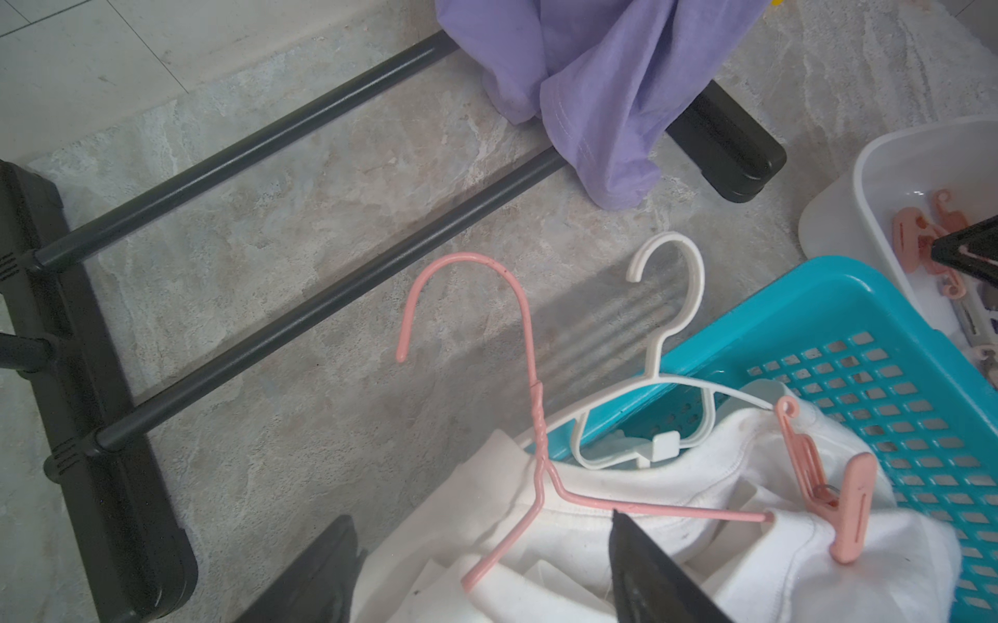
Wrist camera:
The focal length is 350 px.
**Question:** Is the white t-shirt at (767, 572) or the teal basket at (829, 332) located closer to the gripper's fingertips?
**Answer:** the white t-shirt

**Question:** in the photo, does the teal basket at (829, 332) have to go down or up to get to the pink clothespin at (843, 509)?
**Answer:** down

**Question:** Please indicate whether the pink clothespin at (843, 509) is to the right or left of the gripper jaws in the image.
**Answer:** right

**Question:** Can you tell me whether moving the gripper 25 millimeters forward would bring its fingertips beyond the pink clothespin at (843, 509)? True or false?
**Answer:** false

